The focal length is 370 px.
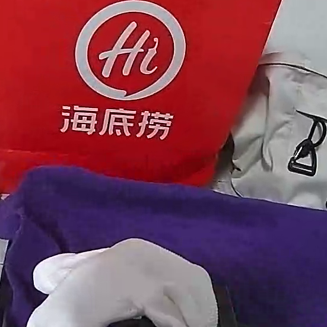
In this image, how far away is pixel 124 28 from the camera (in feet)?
0.851

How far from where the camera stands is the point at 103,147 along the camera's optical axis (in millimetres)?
325

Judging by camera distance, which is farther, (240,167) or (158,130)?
(240,167)

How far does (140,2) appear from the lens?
0.249 meters

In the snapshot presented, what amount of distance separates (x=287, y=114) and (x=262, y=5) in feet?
0.461

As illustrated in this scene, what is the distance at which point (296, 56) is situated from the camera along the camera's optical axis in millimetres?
361

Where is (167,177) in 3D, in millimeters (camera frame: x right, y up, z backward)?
(3, -14, -362)

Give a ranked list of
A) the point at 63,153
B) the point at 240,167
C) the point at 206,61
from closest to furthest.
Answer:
the point at 206,61
the point at 63,153
the point at 240,167

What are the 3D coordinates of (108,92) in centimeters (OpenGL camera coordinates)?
(-4.4, 5.8, -29.2)

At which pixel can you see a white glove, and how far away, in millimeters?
(126,296), 99 millimeters

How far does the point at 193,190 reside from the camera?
1.162 ft

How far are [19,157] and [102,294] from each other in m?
0.247

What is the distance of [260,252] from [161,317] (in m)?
0.283

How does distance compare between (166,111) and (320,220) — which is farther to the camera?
(320,220)

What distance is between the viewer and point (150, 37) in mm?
268

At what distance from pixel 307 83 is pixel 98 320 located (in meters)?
0.343

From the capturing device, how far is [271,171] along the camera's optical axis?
15.00 inches

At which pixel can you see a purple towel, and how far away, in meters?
(239, 266), 0.331 meters

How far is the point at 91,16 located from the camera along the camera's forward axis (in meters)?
0.249
